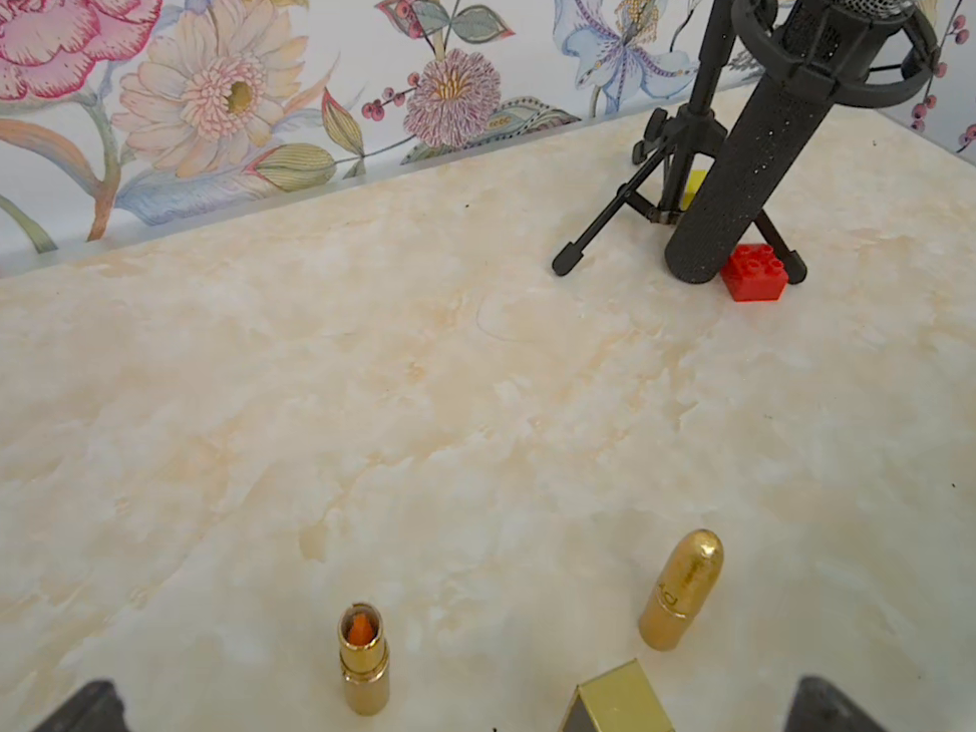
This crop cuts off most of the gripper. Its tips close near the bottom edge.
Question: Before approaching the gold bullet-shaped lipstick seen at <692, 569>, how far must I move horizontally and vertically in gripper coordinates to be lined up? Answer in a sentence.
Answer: Aligning the claw with the gold bullet-shaped lipstick seen at <692, 569> in the gripper frame takes 0.09 m to the right and 0.10 m down.

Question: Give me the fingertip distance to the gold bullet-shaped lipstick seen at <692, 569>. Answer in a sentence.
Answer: Right now, the gold bullet-shaped lipstick seen at <692, 569> is 0.19 m from the gripper tips.

